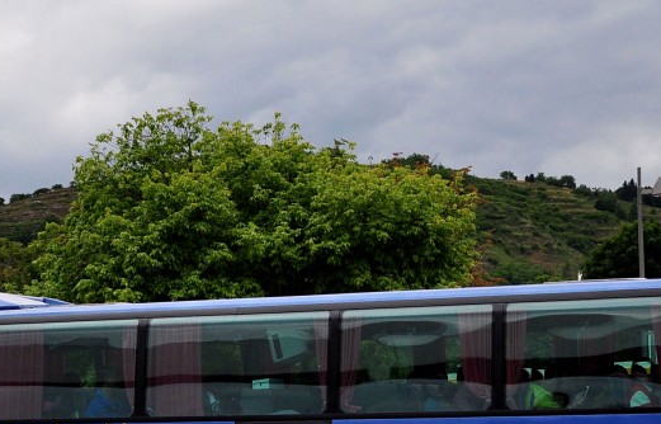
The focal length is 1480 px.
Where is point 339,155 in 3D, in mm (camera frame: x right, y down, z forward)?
(319, -1915, 50811)

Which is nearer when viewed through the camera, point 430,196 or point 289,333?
point 289,333

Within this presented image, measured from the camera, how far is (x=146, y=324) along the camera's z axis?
42.7 ft

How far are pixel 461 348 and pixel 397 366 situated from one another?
0.58 metres

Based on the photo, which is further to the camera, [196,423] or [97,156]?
[97,156]

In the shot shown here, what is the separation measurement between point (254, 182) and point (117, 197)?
17.3 ft

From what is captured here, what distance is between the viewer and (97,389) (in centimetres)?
1311

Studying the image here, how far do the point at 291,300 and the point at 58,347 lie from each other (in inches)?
86.8

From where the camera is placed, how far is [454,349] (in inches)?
465

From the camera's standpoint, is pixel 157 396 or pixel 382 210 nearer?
pixel 157 396

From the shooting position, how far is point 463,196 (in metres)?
49.4

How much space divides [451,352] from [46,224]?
1653 inches

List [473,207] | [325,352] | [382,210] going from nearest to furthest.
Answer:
[325,352], [382,210], [473,207]

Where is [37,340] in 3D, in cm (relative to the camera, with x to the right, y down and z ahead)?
(-260, 116, 1346)

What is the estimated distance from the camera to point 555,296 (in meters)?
11.7

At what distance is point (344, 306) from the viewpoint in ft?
40.8

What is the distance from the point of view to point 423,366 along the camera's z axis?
39.2 ft

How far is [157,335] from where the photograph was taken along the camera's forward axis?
1294 cm

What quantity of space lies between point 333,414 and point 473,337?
137cm

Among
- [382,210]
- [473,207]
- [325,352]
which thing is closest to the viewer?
[325,352]

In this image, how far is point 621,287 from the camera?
1154 cm

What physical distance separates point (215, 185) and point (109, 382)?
3054 cm

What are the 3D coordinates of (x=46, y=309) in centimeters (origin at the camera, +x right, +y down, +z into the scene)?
(-261, 90, 1394)
